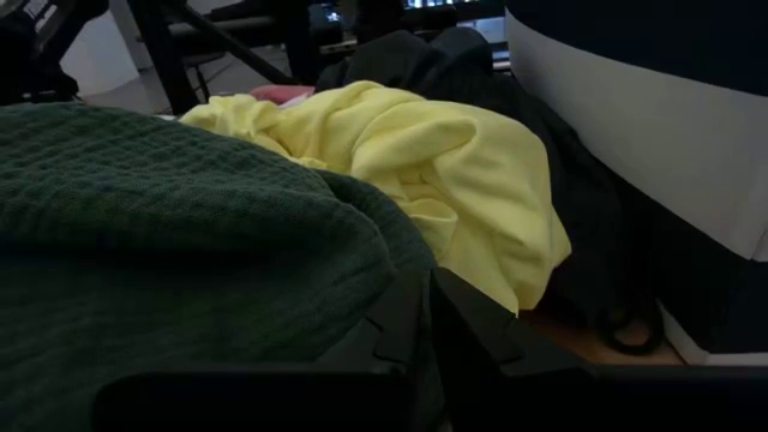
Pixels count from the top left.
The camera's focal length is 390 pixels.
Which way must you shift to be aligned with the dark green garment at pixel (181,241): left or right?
Left
